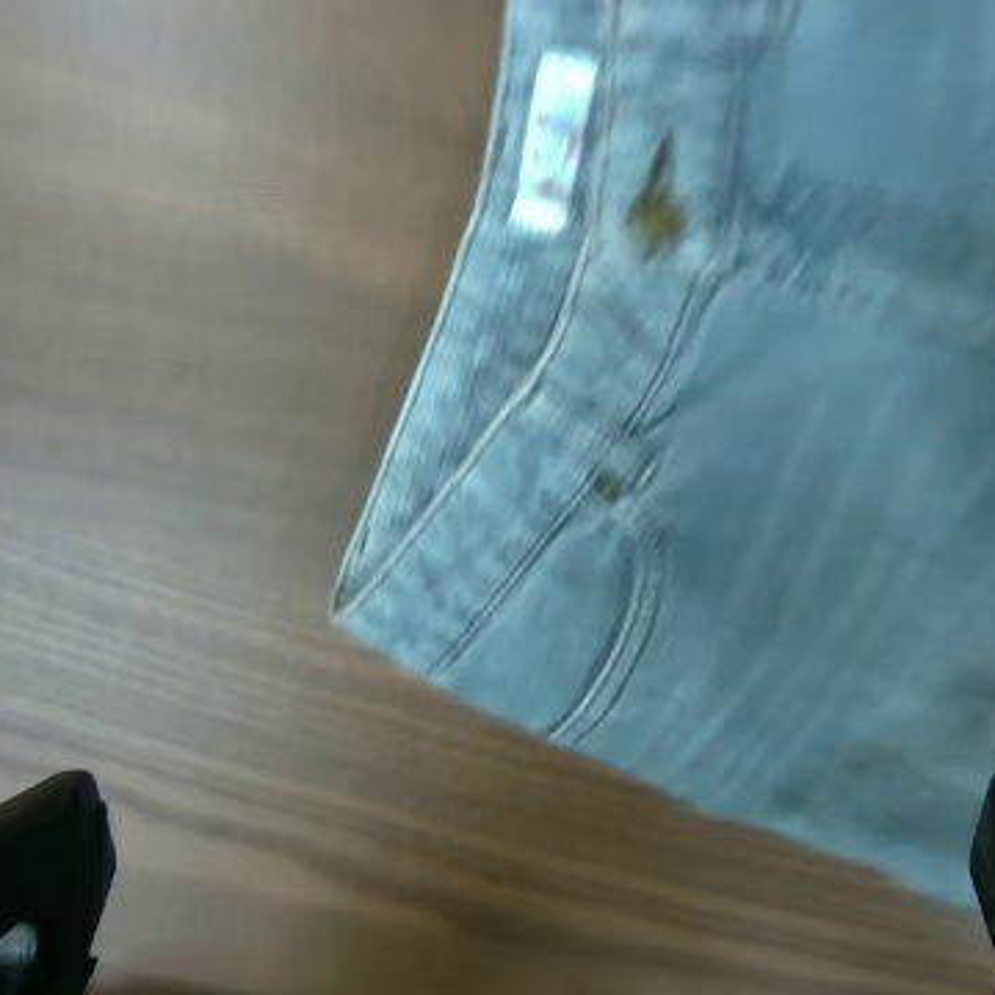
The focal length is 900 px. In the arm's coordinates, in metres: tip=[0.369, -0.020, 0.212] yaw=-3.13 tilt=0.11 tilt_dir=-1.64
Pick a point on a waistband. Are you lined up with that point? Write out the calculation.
Waistband: pixel (567, 302)
Spot straight below the gripper: (541, 370)
Offset right in the picture ≈ 0.009 m
Offset up in the picture ≈ 0.024 m
Picture right, in the arm's axes = (cos(yaw), sin(yaw)) = (cos(-3.13), sin(-3.13)) = (-1.000, -0.012)
Picture up, in the arm's axes = (-sin(yaw), cos(yaw)) = (0.012, -1.000)
Move = offset right * picture right + offset up * picture up = 0.009 * (-1.000, -0.012) + 0.024 * (0.012, -1.000) = (-0.009, -0.024) m
Goal = tip + move = (0.369, -0.020) + (-0.009, -0.024) = (0.360, -0.044) m
Distance to move = sqrt((-0.009)^2 + (-0.024)^2) = 0.026 m
Lined up (within 0.02 m)? 0.026 >= 0.02, so no
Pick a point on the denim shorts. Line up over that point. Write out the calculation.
Denim shorts: pixel (852, 526)
Spot straight below the gripper: (541, 370)
Offset right in the picture ≈ 0.115 m
Offset up in the picture ≈ -0.057 m
Picture right, in the arm's axes = (cos(yaw), sin(yaw)) = (cos(-3.13), sin(-3.13)) = (-1.000, -0.012)
Picture up, in the arm's axes = (-sin(yaw), cos(yaw)) = (0.012, -1.000)
Move = offset right * picture right + offset up * picture up = 0.115 * (-1.000, -0.012) + (-0.057) * (0.012, -1.000) = (-0.116, 0.056) m
Goal = tip + move = (0.369, -0.020) + (-0.116, 0.056) = (0.253, 0.036) m
Distance to move = sqrt((-0.116)^2 + 0.056^2) = 0.129 m
Lined up already (within 0.02 m)? 0.129 >= 0.02, so no
